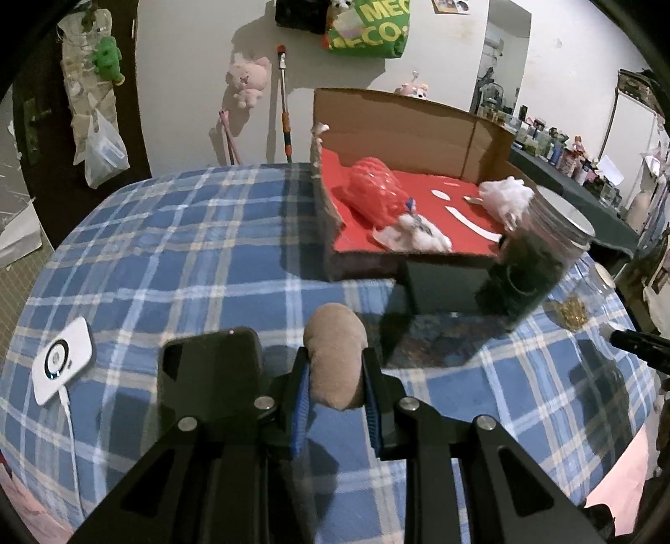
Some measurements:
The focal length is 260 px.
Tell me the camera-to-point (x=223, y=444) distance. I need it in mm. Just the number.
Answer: 64
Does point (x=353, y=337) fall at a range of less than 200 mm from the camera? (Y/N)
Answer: Y
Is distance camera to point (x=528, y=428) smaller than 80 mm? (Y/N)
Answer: N
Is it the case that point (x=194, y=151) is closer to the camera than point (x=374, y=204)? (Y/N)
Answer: N
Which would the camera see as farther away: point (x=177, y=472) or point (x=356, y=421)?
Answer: point (x=356, y=421)
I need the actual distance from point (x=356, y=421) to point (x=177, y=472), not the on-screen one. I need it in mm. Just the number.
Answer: 121
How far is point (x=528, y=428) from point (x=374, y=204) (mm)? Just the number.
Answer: 254
